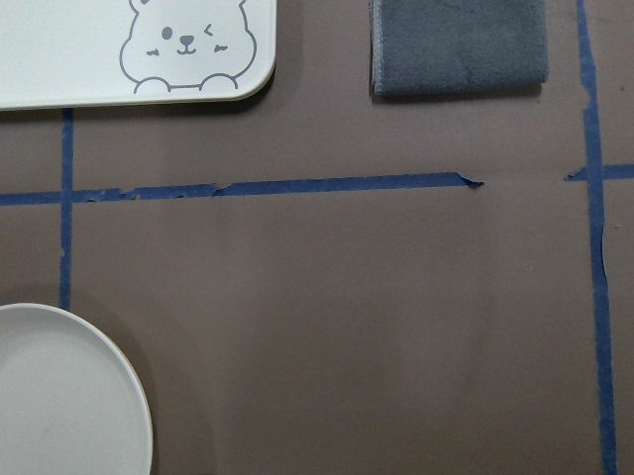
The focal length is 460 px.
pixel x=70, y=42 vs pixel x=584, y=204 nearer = pixel x=584, y=204
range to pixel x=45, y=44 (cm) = 38.1
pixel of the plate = x=58, y=397
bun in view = False.
